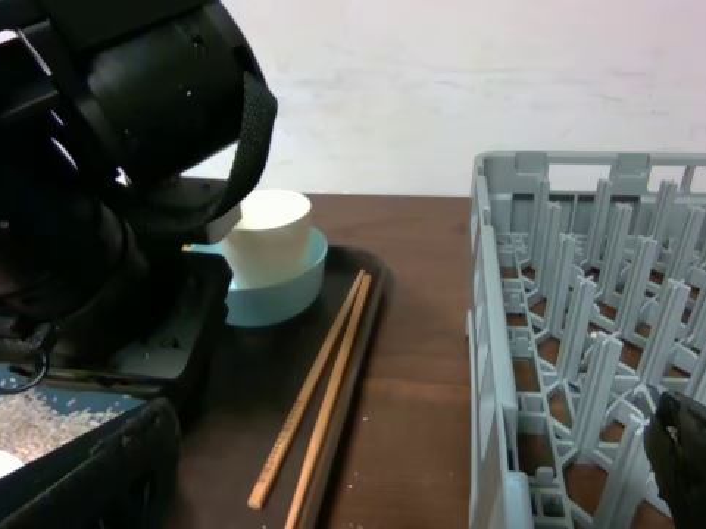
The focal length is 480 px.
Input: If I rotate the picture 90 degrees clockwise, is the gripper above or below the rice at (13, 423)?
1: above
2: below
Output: 2
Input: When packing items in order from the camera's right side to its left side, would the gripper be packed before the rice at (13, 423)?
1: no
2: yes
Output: 2
